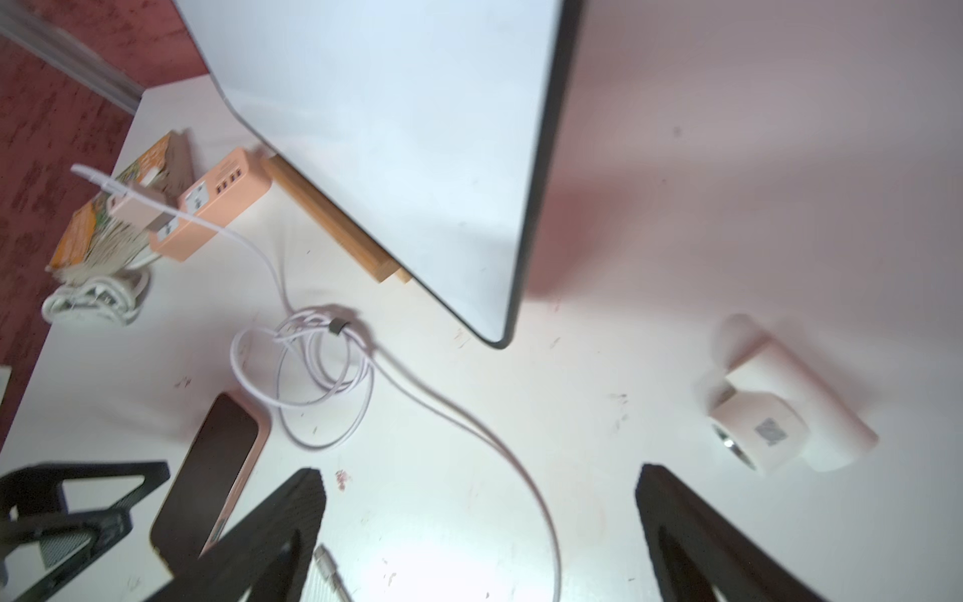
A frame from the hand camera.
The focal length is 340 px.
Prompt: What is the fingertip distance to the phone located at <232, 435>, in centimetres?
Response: about 34.0 centimetres

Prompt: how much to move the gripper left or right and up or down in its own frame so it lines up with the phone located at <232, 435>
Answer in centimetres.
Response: left 23.8 centimetres and down 17.2 centimetres

